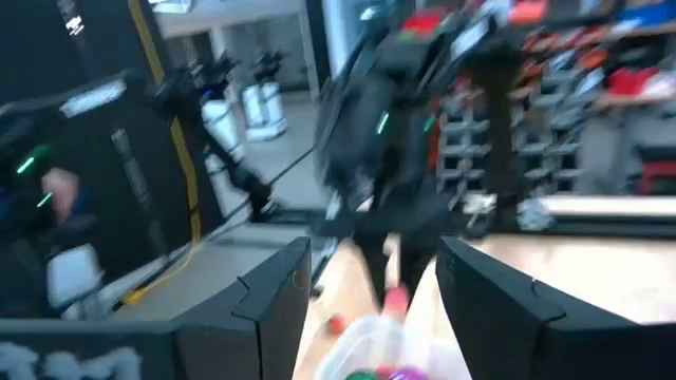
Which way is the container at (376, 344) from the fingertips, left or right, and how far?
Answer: Right 1.5 inches.
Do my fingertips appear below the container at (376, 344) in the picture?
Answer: No.
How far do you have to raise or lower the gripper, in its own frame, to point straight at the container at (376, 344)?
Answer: Down 11.4 inches.
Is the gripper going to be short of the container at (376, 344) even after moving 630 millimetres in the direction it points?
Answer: No.
